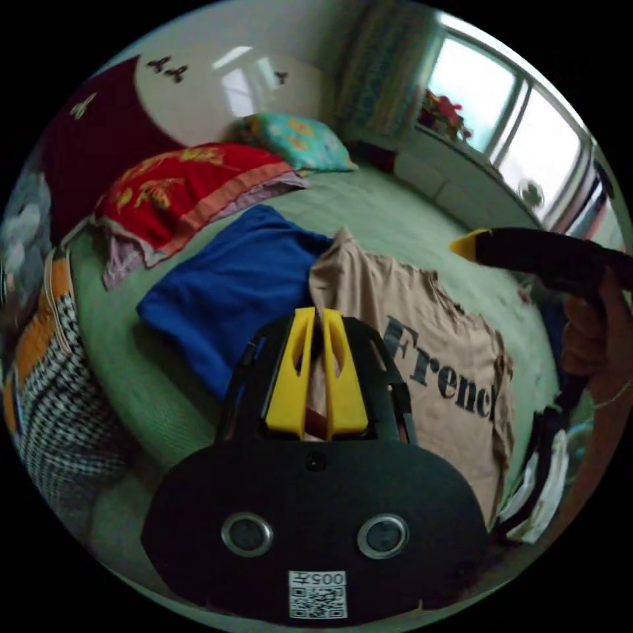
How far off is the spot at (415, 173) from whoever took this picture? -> 110.8 centimeters
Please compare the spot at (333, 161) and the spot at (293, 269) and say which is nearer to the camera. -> The spot at (293, 269)
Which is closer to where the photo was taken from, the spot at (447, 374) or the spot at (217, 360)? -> The spot at (217, 360)
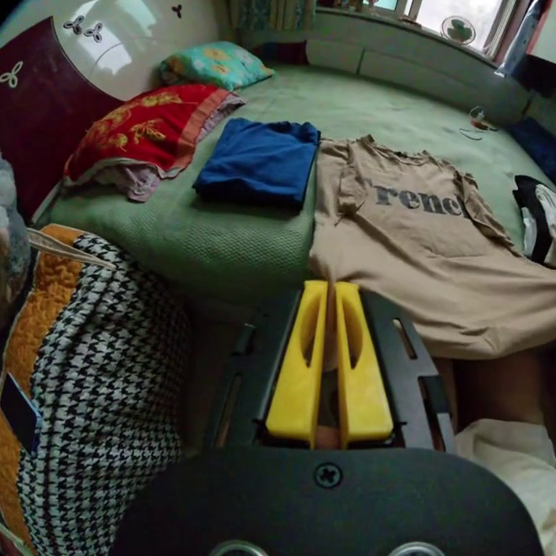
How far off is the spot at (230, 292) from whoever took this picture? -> 56.5 centimeters
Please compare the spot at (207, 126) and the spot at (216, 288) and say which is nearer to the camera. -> The spot at (216, 288)
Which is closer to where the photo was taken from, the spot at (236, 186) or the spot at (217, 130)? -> The spot at (236, 186)
